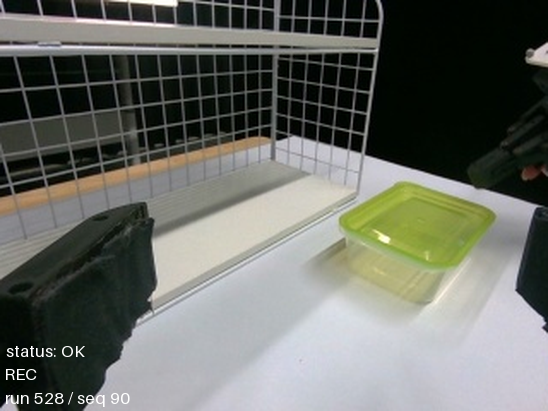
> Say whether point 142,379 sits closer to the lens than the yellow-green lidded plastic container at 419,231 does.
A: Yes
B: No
A
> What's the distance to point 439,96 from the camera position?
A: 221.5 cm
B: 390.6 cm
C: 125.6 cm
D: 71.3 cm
D
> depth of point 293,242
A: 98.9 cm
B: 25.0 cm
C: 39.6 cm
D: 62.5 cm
C
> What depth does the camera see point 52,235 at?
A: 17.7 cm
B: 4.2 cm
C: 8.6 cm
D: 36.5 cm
D
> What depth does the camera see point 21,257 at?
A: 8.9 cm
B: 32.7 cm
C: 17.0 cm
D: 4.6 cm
B
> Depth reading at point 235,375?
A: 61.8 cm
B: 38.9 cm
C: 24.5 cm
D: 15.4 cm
C
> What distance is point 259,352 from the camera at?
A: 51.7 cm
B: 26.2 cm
B
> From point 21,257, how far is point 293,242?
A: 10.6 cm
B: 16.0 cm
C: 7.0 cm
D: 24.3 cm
D
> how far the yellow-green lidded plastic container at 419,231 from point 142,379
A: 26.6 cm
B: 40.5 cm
A
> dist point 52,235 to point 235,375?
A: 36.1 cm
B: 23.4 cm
B
